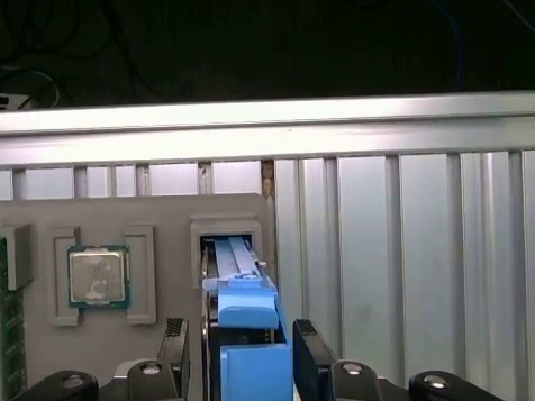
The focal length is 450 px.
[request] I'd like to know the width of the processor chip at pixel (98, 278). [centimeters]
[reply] ~3.6cm
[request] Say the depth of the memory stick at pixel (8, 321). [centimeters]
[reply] ~25.5cm
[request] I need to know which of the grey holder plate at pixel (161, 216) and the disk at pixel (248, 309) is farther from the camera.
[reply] The grey holder plate
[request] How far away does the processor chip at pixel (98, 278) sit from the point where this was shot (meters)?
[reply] ~0.263m
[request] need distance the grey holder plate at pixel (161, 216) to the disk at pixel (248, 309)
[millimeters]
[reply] ~152mm
